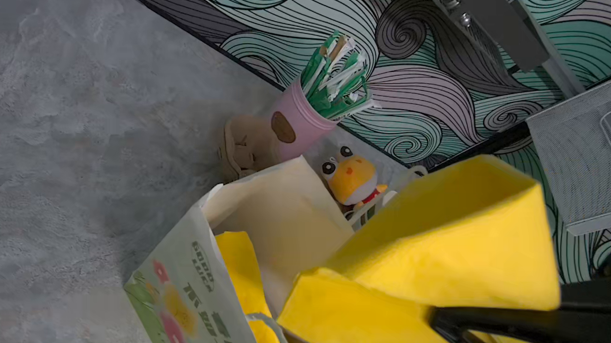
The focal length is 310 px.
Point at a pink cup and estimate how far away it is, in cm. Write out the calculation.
Pixel: (299, 126)
Edges: (275, 103), (311, 144)
Size in pixels = √((311 - 275)² + (144 - 103)²) = 55 px
True size ≈ 9.3 cm
Depth = focal length · true size / size in pixels = 310 · 9.3 / 55 = 52.4 cm
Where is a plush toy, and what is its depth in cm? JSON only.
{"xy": [348, 172], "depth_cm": 65.1}
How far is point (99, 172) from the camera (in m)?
0.43
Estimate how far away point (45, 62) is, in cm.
44.4
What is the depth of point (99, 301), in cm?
37.6
